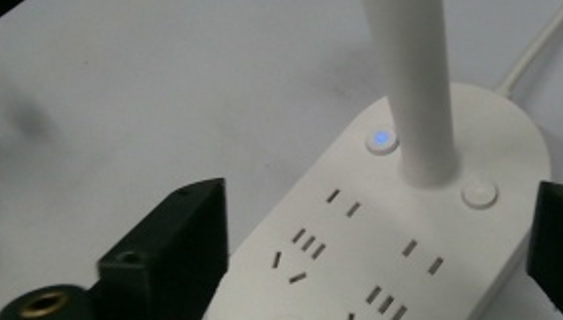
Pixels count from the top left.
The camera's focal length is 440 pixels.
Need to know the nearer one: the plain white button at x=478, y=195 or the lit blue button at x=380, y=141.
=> The plain white button.
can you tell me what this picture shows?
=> a dark gripper is reaching over a white power strip with sockets, two round buttons and a white post, sitting on a pale grey surface.
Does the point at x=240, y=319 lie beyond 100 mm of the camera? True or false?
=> True.
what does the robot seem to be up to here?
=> probably pressing a button
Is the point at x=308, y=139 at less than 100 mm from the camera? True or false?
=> False.
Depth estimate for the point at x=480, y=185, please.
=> 174 mm.
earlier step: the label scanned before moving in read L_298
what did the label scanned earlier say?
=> L_298
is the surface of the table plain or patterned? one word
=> plain
